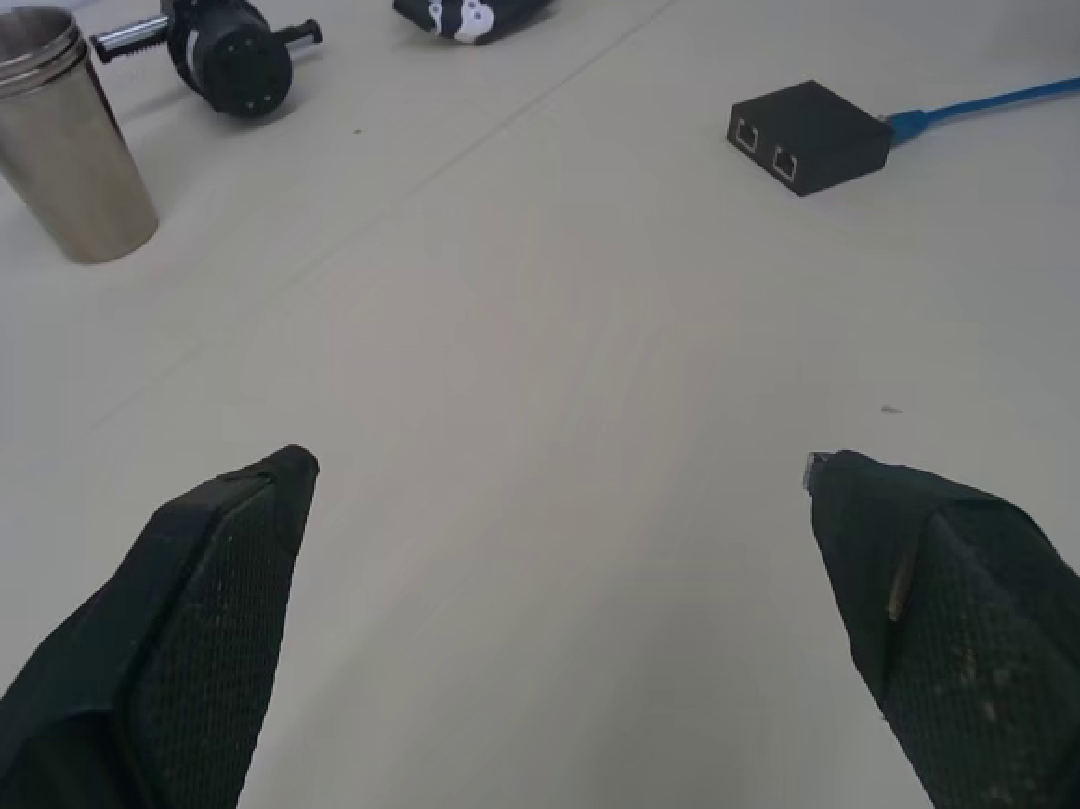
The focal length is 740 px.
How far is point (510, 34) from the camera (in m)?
0.442
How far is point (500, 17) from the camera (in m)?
0.428
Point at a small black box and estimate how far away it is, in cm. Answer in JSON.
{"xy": [802, 132], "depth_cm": 31.5}
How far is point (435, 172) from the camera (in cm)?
35.6
